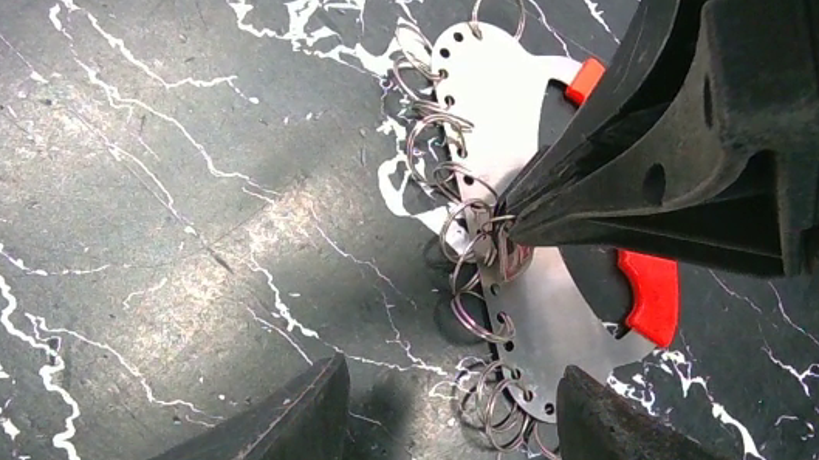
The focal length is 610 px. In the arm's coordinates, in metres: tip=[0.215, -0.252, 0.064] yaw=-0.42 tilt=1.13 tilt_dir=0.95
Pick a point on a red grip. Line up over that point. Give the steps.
Red grip: at (651, 274)
Spot straight below the gripper: (389, 391)
Gap right in the image ≈ 0.101 m
Gap up in the image ≈ 0.047 m
Image right, in the arm's axes = (cos(yaw), sin(yaw)) = (cos(-0.42), sin(-0.42)) = (0.913, -0.408)
Image up, in the arm's axes = (-sin(yaw), cos(yaw)) = (0.408, 0.913)
Move = gap right * image right + gap up * image up = 0.101 * (0.913, -0.408) + 0.047 * (0.408, 0.913) = (0.111, 0.002) m
Goal = tip + move = (0.215, -0.252) + (0.111, 0.002) = (0.326, -0.250) m
Length of the move = sqrt(0.111^2 + 0.002^2) = 0.111 m
Lined up before moving (within 0.02 m)? 0.111 >= 0.02, so no
